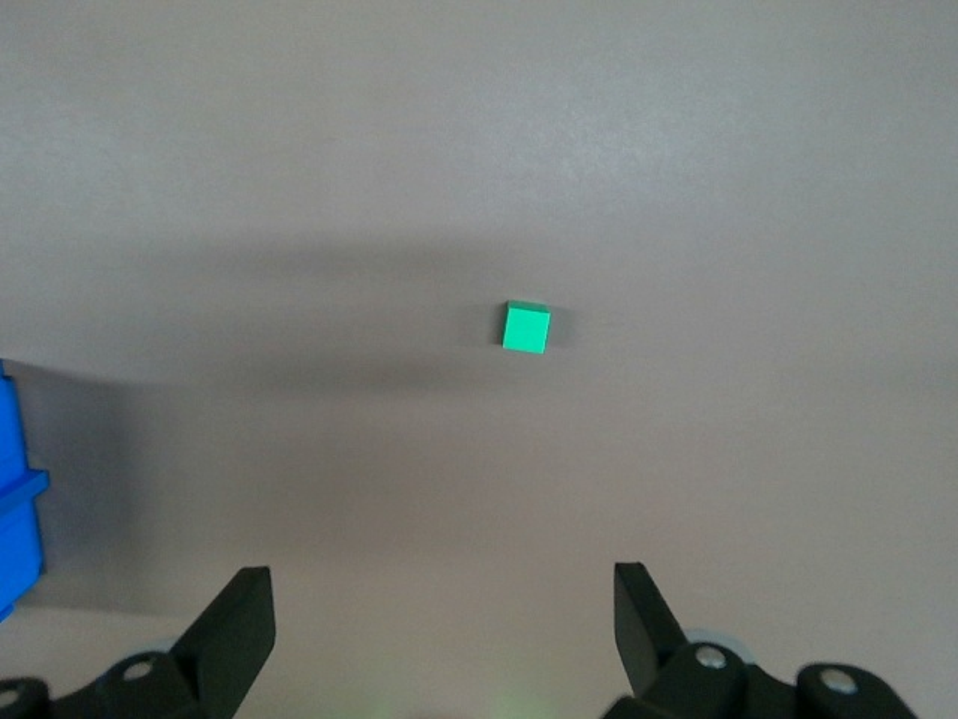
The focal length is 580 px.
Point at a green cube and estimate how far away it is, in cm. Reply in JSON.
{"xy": [527, 321], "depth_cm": 48.9}
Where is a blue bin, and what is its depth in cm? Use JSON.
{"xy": [21, 483], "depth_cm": 55.9}
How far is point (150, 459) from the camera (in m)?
0.575
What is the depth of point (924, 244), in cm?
49.4
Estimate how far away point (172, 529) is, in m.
0.597
